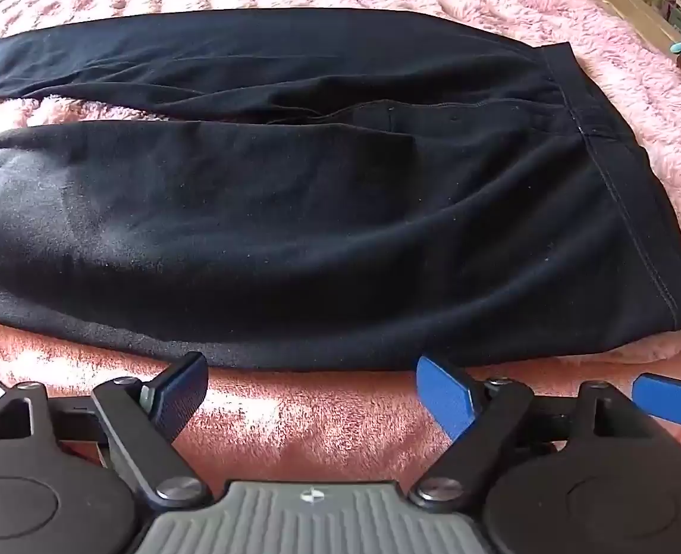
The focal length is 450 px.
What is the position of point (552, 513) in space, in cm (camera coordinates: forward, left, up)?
(5.4, -3.2, -3.5)

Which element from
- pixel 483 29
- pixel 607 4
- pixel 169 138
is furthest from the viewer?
pixel 607 4

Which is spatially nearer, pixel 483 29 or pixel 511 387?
pixel 511 387

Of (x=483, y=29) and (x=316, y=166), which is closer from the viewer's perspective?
(x=316, y=166)

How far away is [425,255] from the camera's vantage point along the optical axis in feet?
0.75

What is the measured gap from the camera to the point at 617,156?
27.5 cm

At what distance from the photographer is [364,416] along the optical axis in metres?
0.22

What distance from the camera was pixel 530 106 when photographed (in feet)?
1.02

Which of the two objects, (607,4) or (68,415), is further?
(607,4)

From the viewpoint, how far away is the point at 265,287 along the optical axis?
0.22 meters

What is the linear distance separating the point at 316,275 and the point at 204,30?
0.31 m

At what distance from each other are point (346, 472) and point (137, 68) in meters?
0.35

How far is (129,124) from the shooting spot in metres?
0.27

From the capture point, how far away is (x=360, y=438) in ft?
0.71

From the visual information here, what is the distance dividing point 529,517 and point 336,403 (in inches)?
6.84

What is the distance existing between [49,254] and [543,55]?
46.5 cm

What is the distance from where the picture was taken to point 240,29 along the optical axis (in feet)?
1.23

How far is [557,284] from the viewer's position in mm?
223

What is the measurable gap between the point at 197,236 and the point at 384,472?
0.16 metres

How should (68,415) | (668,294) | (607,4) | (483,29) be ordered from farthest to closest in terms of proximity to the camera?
(607,4), (483,29), (668,294), (68,415)

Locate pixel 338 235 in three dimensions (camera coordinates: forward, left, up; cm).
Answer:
(23.8, 0.1, 2.2)

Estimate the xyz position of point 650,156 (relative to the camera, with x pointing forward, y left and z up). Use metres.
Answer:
(0.294, -0.260, 0.094)

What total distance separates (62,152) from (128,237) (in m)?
0.10
